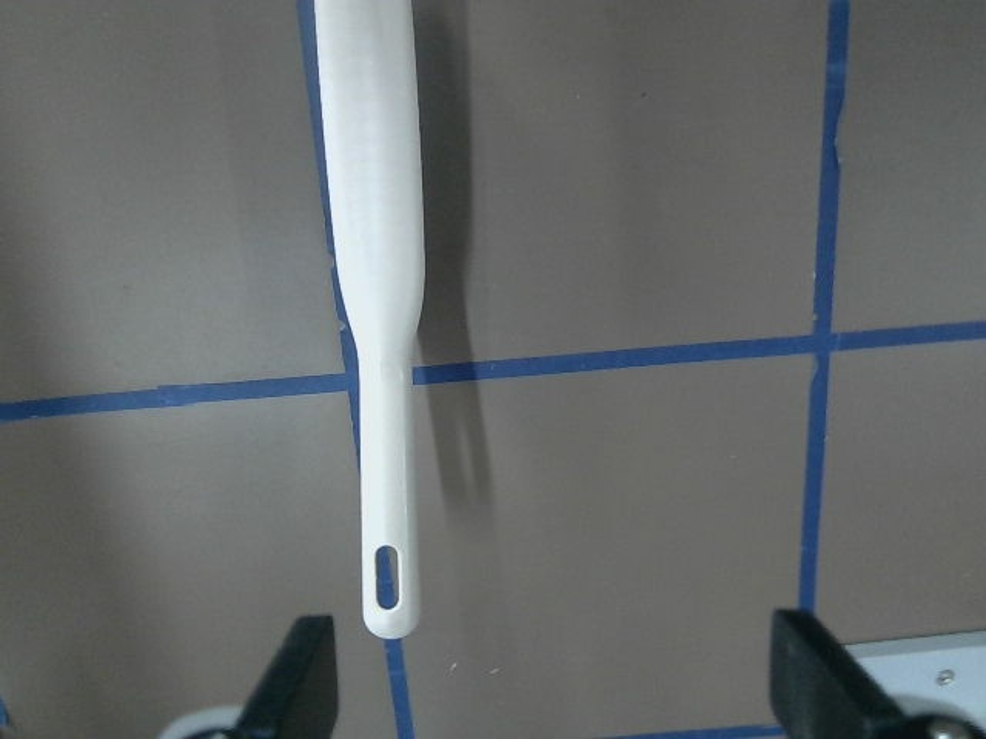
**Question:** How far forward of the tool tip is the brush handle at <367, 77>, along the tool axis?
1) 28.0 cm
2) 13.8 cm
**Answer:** 2

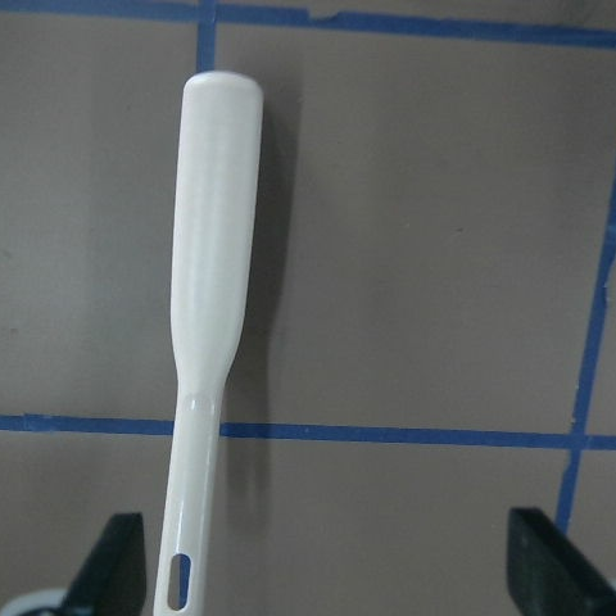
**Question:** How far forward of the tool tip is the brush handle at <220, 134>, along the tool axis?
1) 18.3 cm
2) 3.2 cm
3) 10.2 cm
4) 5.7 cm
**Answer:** 1

